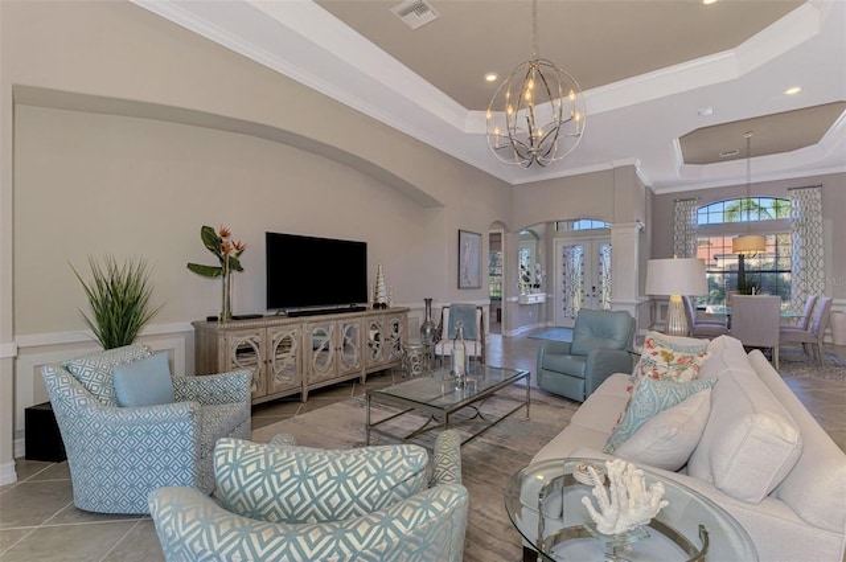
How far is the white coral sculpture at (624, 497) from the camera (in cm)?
121.2
